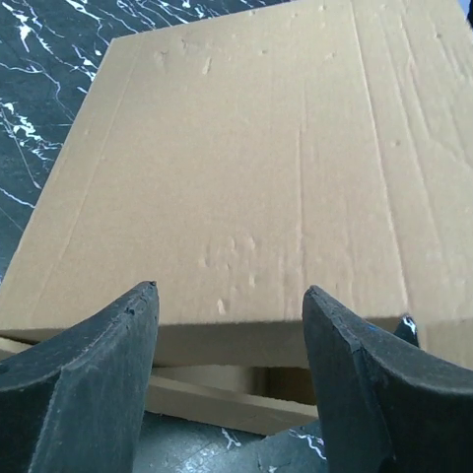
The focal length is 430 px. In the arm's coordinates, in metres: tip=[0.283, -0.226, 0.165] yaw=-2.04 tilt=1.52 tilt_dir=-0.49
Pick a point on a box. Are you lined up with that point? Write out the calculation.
Box: at (297, 153)
Spot straight below the gripper: (196, 323)
Error right in the image ≈ 0.038 m
Error up in the image ≈ 0.090 m
Image right, in the arm's axes = (cos(yaw), sin(yaw)) = (cos(-2.04), sin(-2.04)) = (-0.452, -0.892)
Image up, in the arm's axes = (-sin(yaw), cos(yaw)) = (0.892, -0.452)
Move = error right · image right + error up · image up = 0.038 · (-0.452, -0.892) + 0.090 · (0.892, -0.452) = (0.063, -0.075) m
New position = tip + move = (0.283, -0.226) + (0.063, -0.075) = (0.346, -0.301) m
Distance to move = √(0.063² + (-0.075)²) = 0.098 m
Lined up (within 0.02 m)? 0.098 ≥ 0.02, so no
